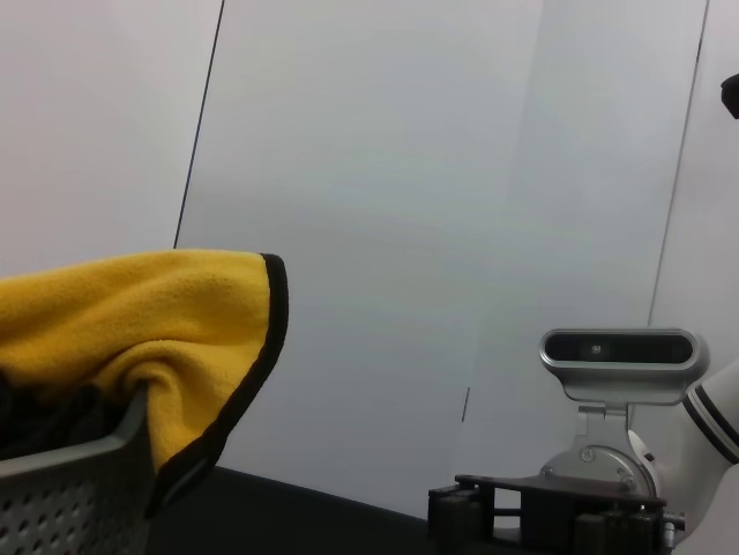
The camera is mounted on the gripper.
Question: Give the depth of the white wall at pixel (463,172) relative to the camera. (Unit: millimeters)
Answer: Approximately 813 millimeters.

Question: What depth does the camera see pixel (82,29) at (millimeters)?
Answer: 629 millimeters from the camera.

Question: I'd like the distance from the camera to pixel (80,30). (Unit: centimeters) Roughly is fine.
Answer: About 63 centimeters from the camera.

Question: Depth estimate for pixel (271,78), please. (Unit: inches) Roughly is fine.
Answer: Maybe 33 inches.

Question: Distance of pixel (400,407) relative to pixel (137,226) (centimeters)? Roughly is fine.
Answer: Roughly 36 centimeters in a straight line.

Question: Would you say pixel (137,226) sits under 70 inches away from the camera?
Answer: Yes

